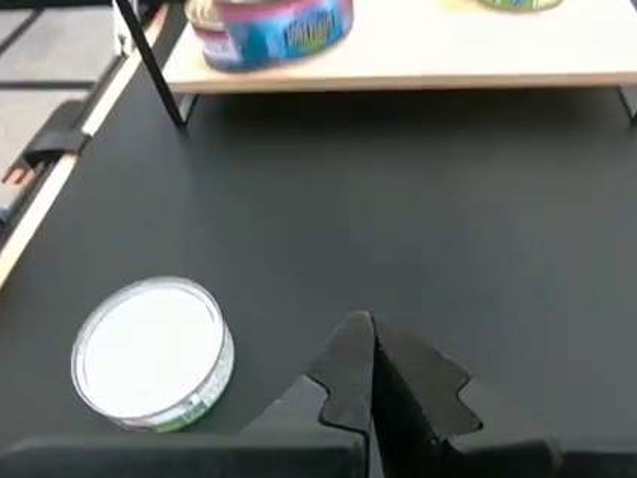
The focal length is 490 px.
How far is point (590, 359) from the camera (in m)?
0.276
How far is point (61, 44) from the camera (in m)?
2.344
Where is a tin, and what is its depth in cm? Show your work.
Position in the image: (152, 363)
Opposite edges: (112, 420), (201, 286)
Apparent size = sqrt((201 - 112)^2 + (420 - 286)^2) = 161 px
Real size: about 8.4 cm
Depth = focal length * real size / apparent size = 490 * 8.4 / 161 = 25.6 cm
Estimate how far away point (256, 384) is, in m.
0.287
